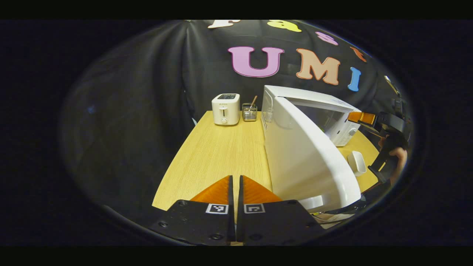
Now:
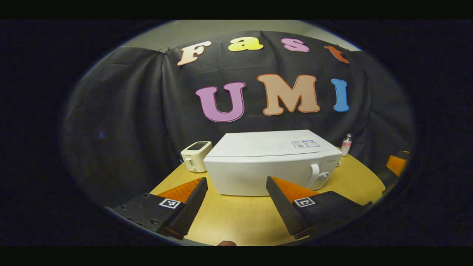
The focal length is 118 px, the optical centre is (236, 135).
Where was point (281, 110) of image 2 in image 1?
[310, 76]
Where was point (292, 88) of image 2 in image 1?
[321, 63]
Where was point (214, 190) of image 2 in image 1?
[260, 138]
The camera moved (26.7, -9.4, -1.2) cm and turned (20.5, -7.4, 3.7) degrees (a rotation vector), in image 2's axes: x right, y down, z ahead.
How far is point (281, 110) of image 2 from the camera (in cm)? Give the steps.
In image 1: (310, 76)
Lens distortion: too large to triangulate
Depth ≈ 59.8 cm
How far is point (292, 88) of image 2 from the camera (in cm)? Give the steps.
In image 1: (321, 63)
Lens distortion: too large to triangulate
Depth ≈ 54.5 cm
